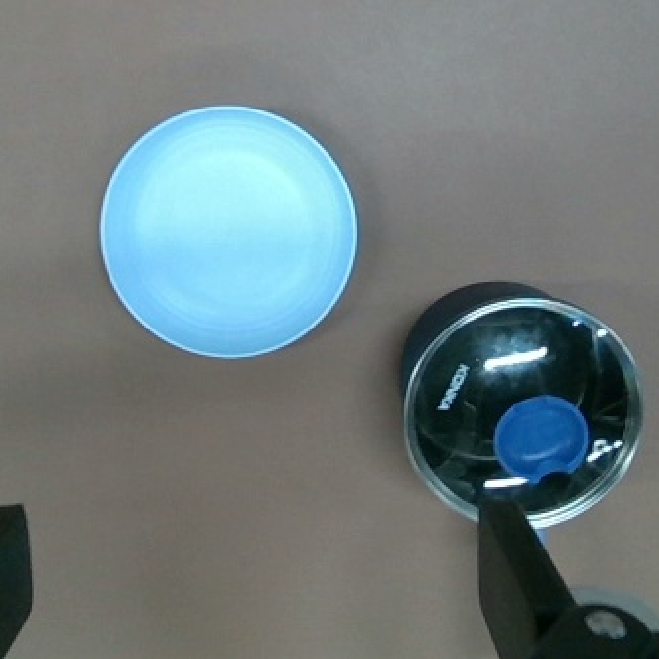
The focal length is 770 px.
Ignoring sideways offset, the lidded saucepan is ahead of the fingertips along the gripper's axis by 33.5 cm.
Measured sideways from the fingers, the position of the lidded saucepan is 16.1 cm to the right.
